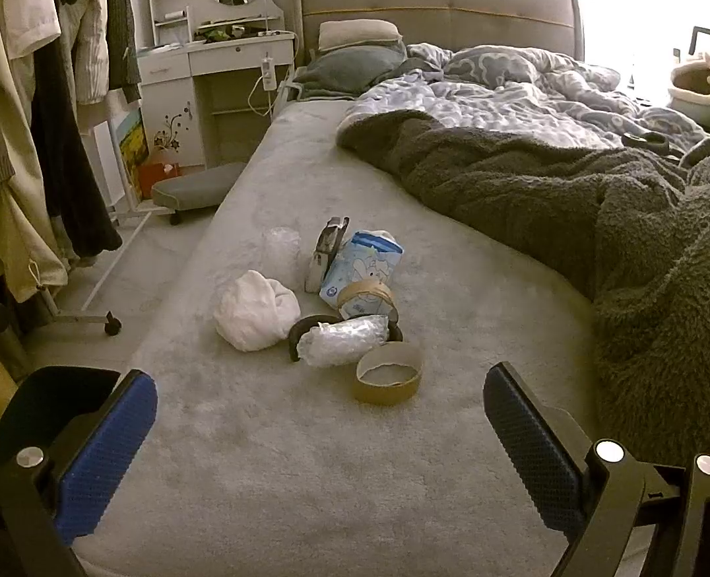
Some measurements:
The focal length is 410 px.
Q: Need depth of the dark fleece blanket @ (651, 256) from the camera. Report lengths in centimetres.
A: 24.5 centimetres.
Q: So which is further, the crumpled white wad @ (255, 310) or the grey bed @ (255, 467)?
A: The crumpled white wad.
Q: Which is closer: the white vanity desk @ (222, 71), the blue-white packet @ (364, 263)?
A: The blue-white packet.
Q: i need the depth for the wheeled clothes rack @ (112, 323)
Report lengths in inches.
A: 37.7 inches.
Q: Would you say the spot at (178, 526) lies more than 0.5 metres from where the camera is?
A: No.
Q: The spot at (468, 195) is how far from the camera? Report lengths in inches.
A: 19.1 inches.
